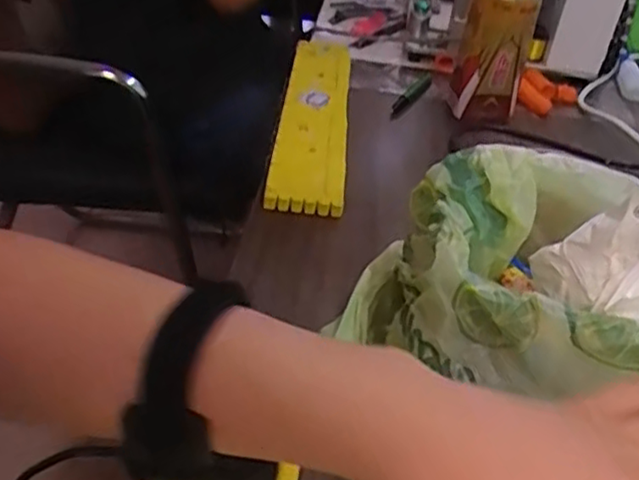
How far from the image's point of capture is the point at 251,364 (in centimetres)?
24.7

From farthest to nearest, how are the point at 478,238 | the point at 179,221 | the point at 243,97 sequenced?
the point at 179,221, the point at 243,97, the point at 478,238

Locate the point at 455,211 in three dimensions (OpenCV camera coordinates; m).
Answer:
(0.080, -0.017, 0.393)

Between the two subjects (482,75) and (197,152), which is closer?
(482,75)

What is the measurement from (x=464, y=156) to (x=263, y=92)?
2.187 ft

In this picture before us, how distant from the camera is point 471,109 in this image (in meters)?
0.72

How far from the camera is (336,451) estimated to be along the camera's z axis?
256mm

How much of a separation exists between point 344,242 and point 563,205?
18.2 cm

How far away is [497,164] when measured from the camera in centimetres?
41.5

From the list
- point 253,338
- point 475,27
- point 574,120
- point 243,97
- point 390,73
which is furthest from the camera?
point 243,97

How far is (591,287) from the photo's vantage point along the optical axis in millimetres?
367

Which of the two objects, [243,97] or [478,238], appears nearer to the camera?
[478,238]

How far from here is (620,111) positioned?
32.21 inches

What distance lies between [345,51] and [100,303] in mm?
618

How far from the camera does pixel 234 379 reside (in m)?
0.25

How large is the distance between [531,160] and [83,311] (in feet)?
0.92

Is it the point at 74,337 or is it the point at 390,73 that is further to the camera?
the point at 390,73

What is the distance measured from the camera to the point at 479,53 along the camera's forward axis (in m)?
0.68

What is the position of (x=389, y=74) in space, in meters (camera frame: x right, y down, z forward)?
(0.089, -0.210, 0.846)

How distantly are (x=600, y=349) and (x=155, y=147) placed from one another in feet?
2.51

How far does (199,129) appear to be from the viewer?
3.229 feet

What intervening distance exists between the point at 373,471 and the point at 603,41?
2.325 feet

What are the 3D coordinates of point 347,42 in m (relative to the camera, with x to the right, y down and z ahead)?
(0.036, -0.255, 0.864)
